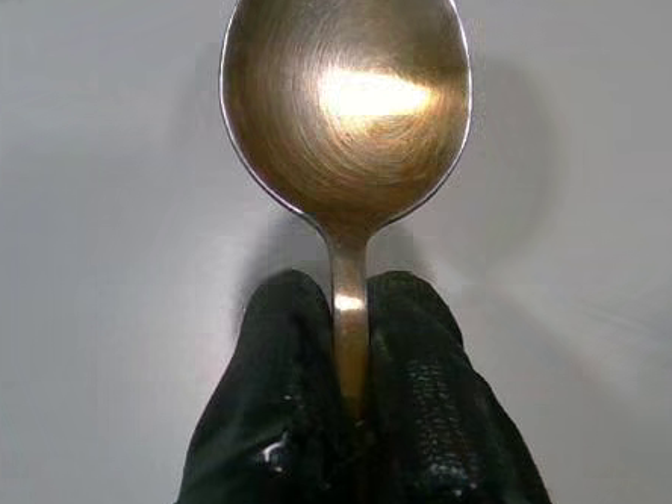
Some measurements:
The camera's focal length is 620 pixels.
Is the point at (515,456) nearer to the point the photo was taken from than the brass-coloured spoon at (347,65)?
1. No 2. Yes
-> 2
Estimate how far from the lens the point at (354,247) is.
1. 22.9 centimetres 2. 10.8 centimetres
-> 2
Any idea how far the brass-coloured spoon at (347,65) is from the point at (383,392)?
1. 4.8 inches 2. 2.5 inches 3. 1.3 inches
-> 2
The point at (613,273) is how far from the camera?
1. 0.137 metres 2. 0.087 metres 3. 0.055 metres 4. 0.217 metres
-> 1
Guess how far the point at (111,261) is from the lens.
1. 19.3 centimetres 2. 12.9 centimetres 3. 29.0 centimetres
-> 2
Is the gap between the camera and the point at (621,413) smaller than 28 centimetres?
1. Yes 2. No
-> 1
